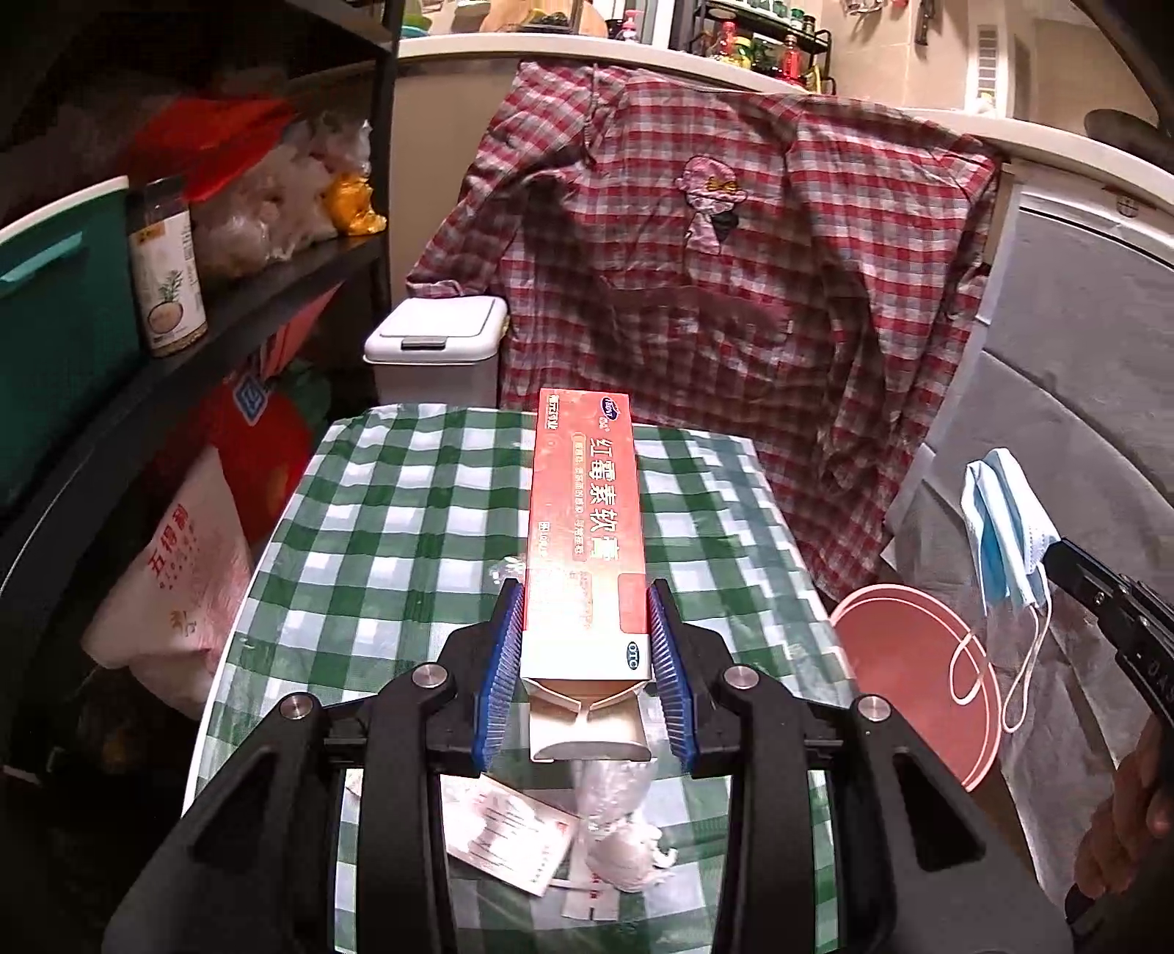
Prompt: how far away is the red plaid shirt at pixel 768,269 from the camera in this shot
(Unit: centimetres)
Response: The red plaid shirt at pixel 768,269 sits about 57.9 centimetres away.

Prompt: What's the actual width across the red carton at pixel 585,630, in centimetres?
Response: It's about 3.2 centimetres across.

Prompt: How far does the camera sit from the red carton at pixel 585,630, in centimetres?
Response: It's about 11.1 centimetres away.

